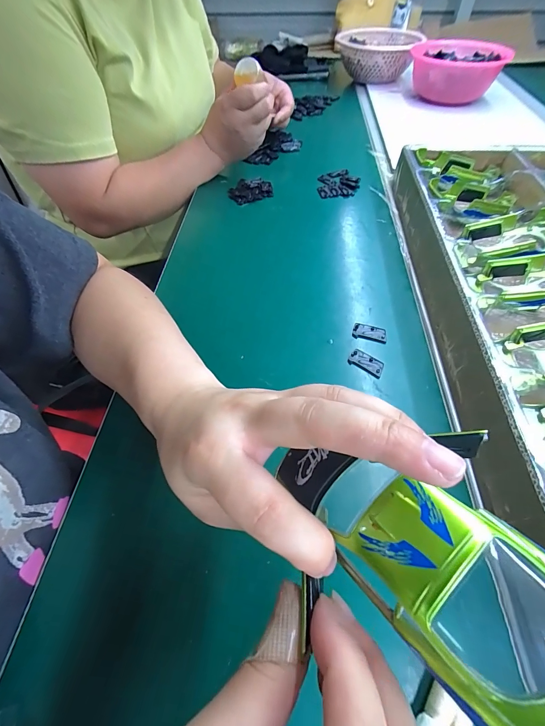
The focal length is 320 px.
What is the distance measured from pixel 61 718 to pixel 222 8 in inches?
56.99

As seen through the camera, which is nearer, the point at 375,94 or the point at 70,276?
the point at 70,276

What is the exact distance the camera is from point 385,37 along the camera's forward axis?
0.72 m

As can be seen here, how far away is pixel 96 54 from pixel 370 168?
1.345 feet

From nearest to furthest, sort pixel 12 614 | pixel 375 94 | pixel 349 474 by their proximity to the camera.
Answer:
pixel 349 474 < pixel 12 614 < pixel 375 94

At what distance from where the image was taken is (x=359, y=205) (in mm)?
469

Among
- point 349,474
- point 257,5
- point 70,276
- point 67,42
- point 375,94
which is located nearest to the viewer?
point 349,474

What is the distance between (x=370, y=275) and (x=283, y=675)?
1.190 feet

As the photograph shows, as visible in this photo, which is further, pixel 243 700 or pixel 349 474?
pixel 349 474

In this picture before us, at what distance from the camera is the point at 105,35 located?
1.297ft

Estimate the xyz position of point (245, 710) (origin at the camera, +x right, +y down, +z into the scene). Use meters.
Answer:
(-0.008, 0.108, 0.099)

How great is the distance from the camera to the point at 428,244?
0.36 meters

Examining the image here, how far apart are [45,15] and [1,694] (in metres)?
0.60

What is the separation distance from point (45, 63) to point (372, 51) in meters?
0.63

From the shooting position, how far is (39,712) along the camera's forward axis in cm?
17.9

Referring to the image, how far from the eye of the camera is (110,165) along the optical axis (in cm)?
45.3

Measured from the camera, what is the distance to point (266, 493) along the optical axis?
0.371 feet

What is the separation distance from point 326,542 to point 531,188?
52.3 centimetres

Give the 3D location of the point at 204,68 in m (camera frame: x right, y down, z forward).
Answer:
(-0.120, -0.520, 0.566)

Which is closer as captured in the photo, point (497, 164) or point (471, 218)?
point (471, 218)

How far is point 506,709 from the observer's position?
0.08 meters

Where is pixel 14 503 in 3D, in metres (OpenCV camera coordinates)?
(-0.166, 0.090, 0.206)

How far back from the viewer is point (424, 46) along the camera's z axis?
2.181ft
